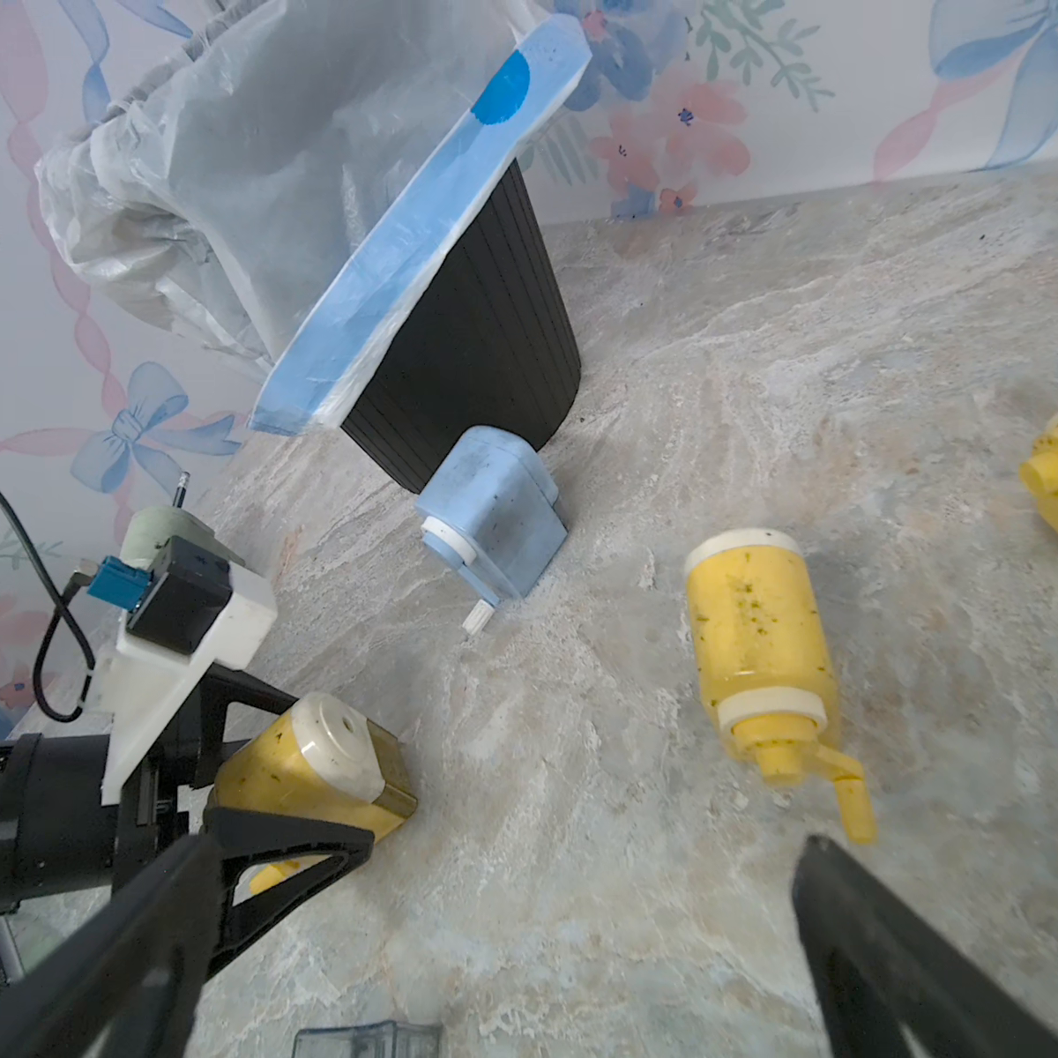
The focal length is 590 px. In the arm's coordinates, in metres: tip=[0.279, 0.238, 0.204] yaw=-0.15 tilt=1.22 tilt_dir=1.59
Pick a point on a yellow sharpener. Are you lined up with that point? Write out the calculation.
Yellow sharpener: at (320, 765)
Where the gripper would land if lowered straight down: (730, 995)
Offset right in the picture ≈ -0.155 m
Offset up in the picture ≈ 0.079 m
Picture right, in the arm's axes = (cos(yaw), sin(yaw)) = (cos(-0.15), sin(-0.15)) = (0.989, -0.149)
Picture up, in the arm's axes = (-sin(yaw), cos(yaw)) = (0.149, 0.989)
Move = offset right * picture right + offset up * picture up = -0.155 * (0.989, -0.149) + 0.079 * (0.149, 0.989) = (-0.142, 0.101) m
Goal = tip + move = (0.279, 0.238) + (-0.142, 0.101) = (0.137, 0.339) m
Distance to move = sqrt((-0.142)^2 + 0.101^2) = 0.174 m
Lined up (within 0.02 m)? 0.174 >= 0.02, so no
